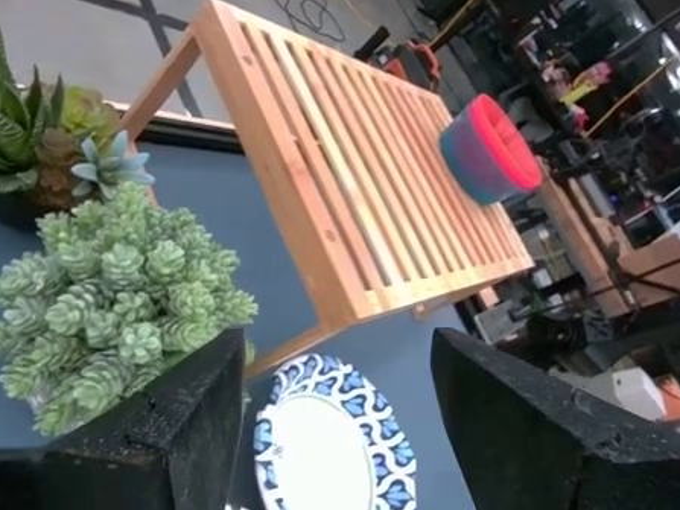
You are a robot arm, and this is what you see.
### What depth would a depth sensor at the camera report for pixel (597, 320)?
about 28.6 in

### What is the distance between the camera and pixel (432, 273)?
about 15.8 in

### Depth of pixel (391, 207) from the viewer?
about 15.8 in

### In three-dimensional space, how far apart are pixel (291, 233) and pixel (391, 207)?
about 4.3 in

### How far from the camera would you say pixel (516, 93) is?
about 165.0 in

